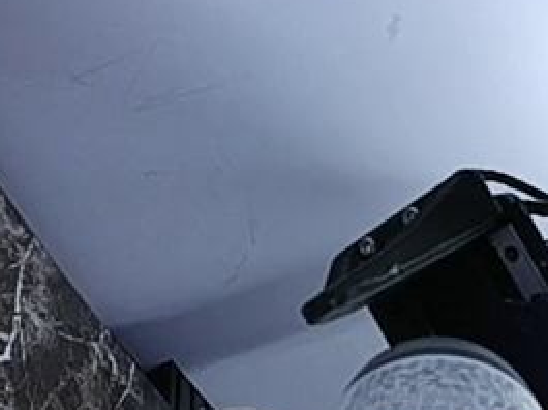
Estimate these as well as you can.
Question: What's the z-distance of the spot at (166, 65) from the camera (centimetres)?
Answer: 66.9 cm

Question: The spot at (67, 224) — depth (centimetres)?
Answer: 72.8 cm

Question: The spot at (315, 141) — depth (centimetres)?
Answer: 71.4 cm

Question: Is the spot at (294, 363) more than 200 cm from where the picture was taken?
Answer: no

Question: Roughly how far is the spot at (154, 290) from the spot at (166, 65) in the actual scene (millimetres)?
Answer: 249 mm

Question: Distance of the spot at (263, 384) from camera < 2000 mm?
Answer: yes

